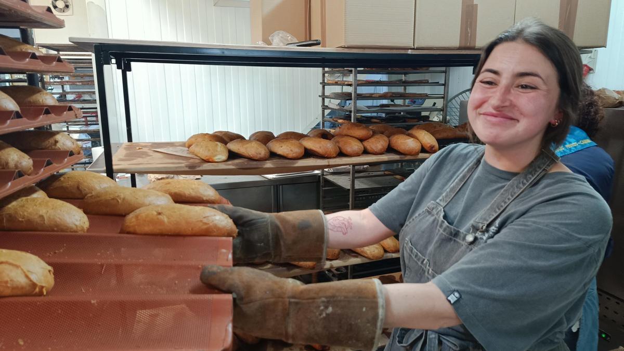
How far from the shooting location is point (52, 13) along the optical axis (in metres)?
1.08

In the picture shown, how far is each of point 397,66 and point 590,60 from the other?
4.77ft

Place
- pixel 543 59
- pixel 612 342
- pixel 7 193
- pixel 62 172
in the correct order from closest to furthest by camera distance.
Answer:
1. pixel 7 193
2. pixel 543 59
3. pixel 62 172
4. pixel 612 342

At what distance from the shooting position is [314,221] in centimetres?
132

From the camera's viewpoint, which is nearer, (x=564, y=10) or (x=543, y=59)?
(x=543, y=59)

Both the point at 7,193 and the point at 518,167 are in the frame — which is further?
the point at 518,167

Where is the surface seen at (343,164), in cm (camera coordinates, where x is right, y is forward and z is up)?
(19, 229, 7)

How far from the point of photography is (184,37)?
442 centimetres

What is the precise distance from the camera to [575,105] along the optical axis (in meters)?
1.02

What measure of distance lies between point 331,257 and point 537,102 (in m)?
1.73

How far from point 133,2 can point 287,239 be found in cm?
400

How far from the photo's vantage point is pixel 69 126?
3.55 meters

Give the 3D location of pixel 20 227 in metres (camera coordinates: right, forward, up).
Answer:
(-0.68, 0.89, -0.12)

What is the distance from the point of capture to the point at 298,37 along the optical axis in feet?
8.34

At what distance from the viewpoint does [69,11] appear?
3.28m

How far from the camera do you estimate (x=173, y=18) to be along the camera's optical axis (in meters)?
4.34

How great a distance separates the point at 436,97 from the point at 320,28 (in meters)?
1.30

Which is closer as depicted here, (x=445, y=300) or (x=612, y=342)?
(x=445, y=300)

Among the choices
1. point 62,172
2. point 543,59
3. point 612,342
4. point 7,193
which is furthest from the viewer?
point 612,342

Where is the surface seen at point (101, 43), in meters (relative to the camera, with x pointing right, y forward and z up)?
(-0.90, 1.65, 0.57)

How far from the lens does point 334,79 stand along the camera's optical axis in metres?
4.70

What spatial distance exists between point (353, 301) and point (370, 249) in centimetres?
176

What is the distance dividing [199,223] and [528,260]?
78cm
